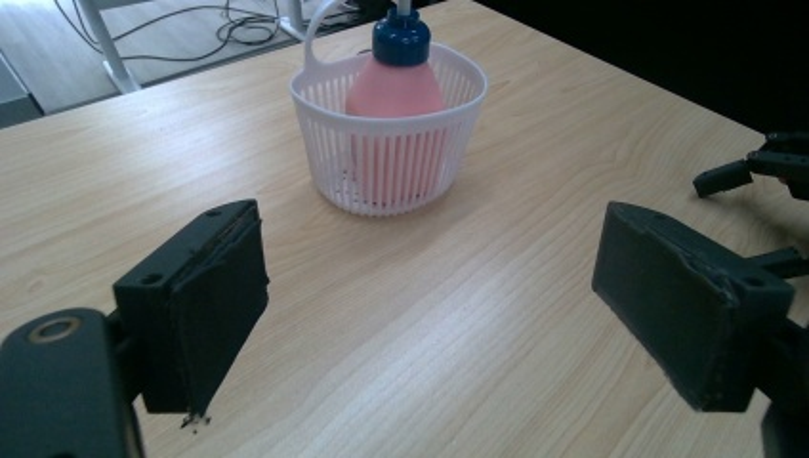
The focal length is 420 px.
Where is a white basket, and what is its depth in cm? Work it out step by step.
Pixel: (382, 161)
Edge pixels: (290, 83), (461, 156)
Size in pixels = √((461 − 290)² + (156 − 83)²) = 186 px
True size ≈ 13.3 cm
Distance = focal length × true size ÷ size in pixels = 420 × 13.3 ÷ 186 = 30.0 cm
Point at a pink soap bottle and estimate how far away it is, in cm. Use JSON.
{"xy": [394, 90], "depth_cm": 26.9}
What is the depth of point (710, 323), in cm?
7.0
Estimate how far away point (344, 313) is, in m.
0.275
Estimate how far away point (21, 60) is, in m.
1.587
